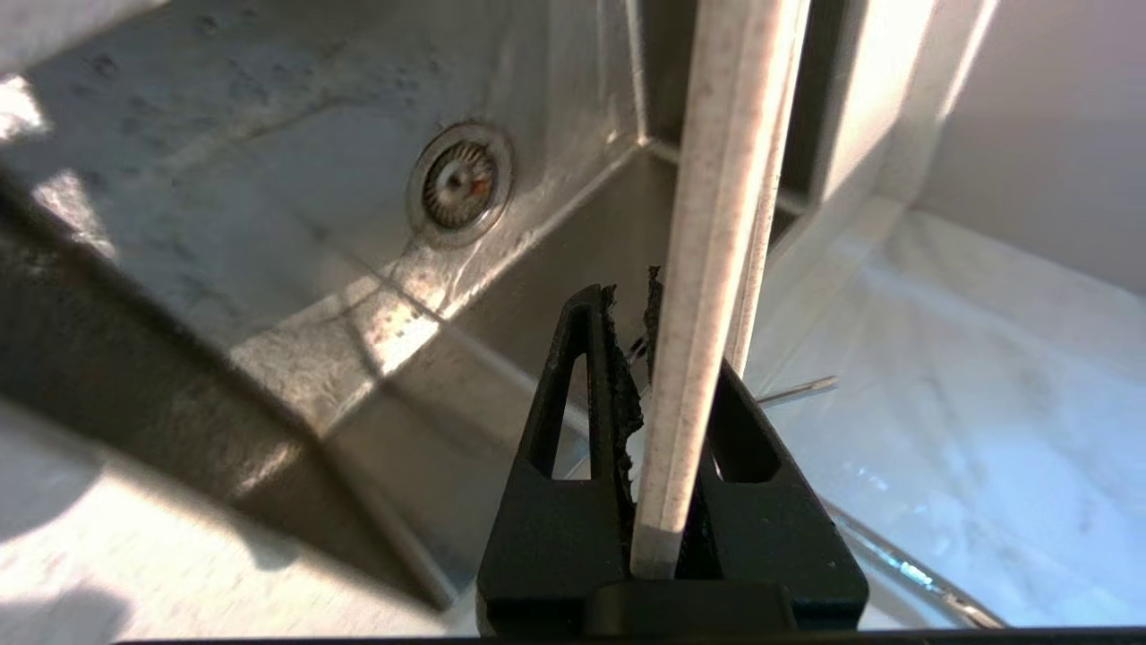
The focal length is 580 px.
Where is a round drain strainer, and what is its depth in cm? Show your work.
Location: (459, 180)
Edges: (436, 244), (483, 126)
Apparent size = √((483 - 436)² + (244 - 126)²) = 127 px
Physical size ≈ 10.9 cm
Depth = focal length × physical size / apparent size = 580 × 10.9 / 127 = 49.8 cm
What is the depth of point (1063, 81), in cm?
50.8
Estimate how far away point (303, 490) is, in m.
0.457
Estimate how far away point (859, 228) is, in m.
0.666
